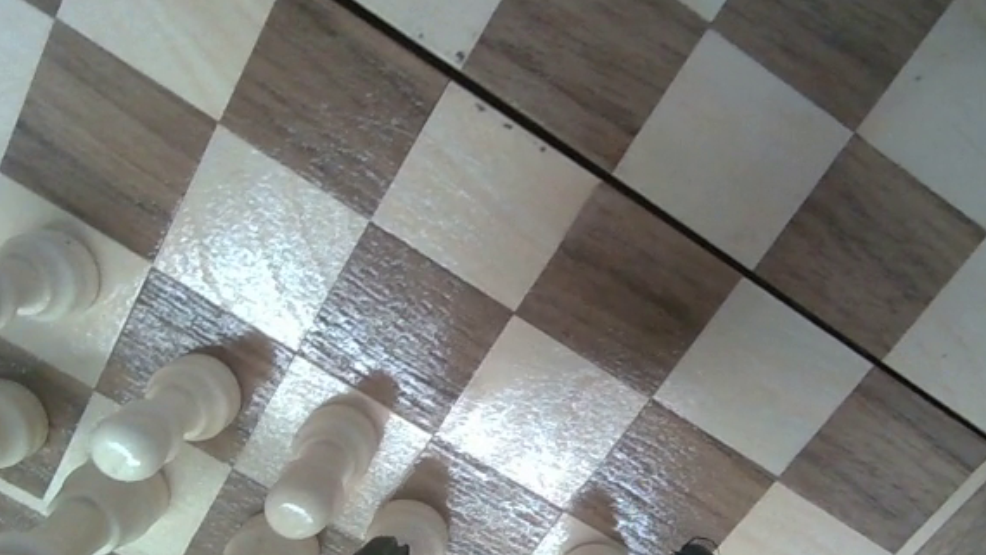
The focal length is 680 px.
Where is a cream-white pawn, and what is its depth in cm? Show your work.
Location: (191, 401)
Edge pixels: (94, 459), (233, 374)
Size in the image = sqrt((233 - 94)^2 + (459 - 374)^2) = 163 px
Real size ≈ 2.8 cm
Distance from the camera = focal length * real size / size in the image = 680 * 2.8 / 163 = 11.7 cm
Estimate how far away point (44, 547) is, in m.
0.109
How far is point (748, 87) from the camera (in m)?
0.112
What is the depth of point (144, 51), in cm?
11.4
